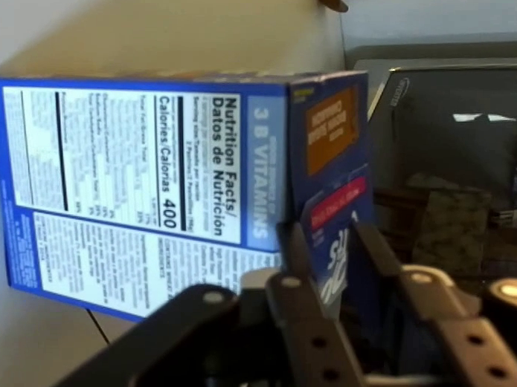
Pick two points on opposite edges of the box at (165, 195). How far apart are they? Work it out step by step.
Real size ≈ 15.4 cm
Edges: (1, 199), (370, 191)
Size in pixels = √((370 − 1)² + (199 − 191)²) = 369 px
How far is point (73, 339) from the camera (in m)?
0.29
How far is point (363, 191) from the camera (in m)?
0.21
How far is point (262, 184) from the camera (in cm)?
17.3
